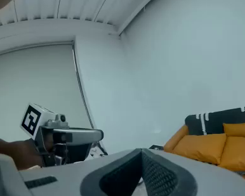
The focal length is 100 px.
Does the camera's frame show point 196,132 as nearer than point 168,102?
Yes

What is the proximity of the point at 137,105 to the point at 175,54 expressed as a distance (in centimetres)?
117.1

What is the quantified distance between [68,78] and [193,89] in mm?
2010

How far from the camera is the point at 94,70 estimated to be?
1.62 m

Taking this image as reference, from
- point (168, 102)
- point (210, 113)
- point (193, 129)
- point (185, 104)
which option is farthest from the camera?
point (168, 102)

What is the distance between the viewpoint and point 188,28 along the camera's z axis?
0.96 metres

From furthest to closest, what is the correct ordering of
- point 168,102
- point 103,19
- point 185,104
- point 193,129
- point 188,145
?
point 103,19 > point 168,102 > point 185,104 > point 193,129 > point 188,145

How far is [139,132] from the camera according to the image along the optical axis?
179.7 centimetres

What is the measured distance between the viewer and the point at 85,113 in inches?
65.04

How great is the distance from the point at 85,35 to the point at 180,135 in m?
2.31

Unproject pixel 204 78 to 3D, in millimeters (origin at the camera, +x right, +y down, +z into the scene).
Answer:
(1041, -270, 950)

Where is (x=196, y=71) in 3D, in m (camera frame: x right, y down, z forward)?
(0.975, -0.365, 1.022)

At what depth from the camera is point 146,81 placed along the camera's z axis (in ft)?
5.81

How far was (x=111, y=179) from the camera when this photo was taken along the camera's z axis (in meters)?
0.06

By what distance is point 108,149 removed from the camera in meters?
1.45

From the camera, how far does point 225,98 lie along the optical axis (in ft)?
2.45

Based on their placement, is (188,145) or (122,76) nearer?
(188,145)

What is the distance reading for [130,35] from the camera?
1.92m

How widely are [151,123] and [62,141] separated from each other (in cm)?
185.6

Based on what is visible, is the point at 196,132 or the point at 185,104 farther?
the point at 185,104

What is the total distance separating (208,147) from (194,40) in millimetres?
1319

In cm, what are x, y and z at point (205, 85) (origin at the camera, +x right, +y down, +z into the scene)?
(106.2, -17.7, 95.0)

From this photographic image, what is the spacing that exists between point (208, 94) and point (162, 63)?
84.5 cm
